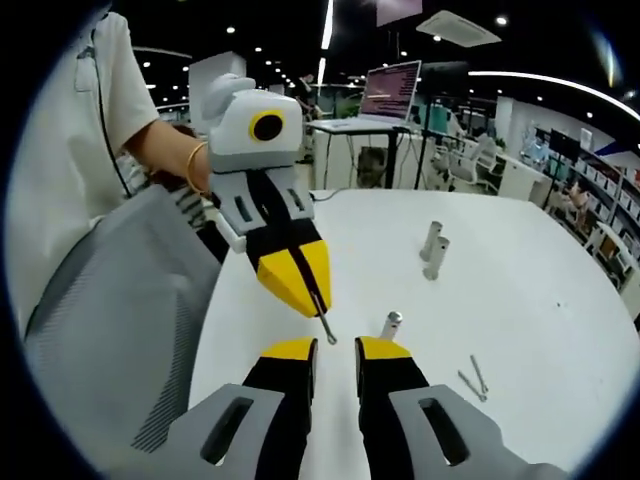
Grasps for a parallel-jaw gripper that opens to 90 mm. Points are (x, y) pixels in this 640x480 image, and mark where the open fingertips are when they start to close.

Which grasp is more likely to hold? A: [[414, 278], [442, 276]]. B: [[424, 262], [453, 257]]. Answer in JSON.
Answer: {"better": "B", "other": "misses"}

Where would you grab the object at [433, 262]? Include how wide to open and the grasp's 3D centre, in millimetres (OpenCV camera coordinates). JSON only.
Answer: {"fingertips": [[423, 252], [449, 262]], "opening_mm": 42, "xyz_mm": [153, 19, 278]}

